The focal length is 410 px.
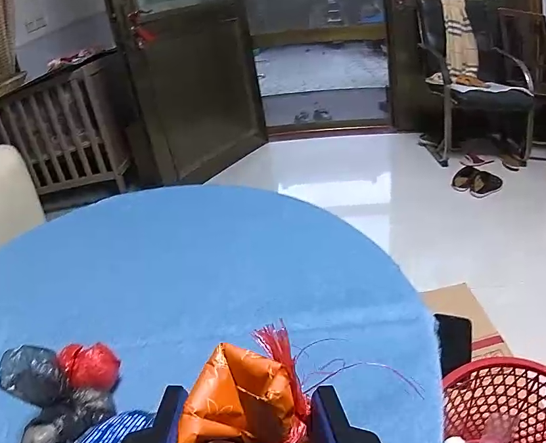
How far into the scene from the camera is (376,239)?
1.616m

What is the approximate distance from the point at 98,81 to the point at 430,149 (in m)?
1.922

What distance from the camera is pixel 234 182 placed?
7.317ft

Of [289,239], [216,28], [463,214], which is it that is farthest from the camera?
[216,28]

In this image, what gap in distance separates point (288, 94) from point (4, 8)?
2215 millimetres

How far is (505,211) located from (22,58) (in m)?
3.131

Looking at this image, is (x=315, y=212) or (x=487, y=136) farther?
(x=487, y=136)

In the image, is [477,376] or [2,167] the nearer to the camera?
[477,376]

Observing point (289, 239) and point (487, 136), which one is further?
point (487, 136)

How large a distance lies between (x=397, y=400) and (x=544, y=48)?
2.845 metres

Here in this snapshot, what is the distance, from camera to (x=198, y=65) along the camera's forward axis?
6.725ft

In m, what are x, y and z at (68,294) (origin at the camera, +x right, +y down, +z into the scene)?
(-0.308, 0.101, 0.546)

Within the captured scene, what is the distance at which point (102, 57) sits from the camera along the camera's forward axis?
192.6 cm

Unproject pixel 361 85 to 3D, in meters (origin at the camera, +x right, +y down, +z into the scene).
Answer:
(0.667, -1.047, 2.906)

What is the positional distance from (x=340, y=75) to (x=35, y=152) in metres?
2.145

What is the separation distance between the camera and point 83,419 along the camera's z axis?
0.302 metres

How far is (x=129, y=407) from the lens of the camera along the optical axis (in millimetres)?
361

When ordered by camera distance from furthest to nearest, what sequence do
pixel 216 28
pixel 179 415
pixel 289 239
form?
pixel 216 28 > pixel 289 239 > pixel 179 415

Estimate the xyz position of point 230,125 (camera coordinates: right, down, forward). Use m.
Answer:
(-0.246, -0.588, 2.407)

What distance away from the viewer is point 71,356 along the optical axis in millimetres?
362

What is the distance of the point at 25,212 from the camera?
944mm

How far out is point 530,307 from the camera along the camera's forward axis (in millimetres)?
1169

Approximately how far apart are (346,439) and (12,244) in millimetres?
866
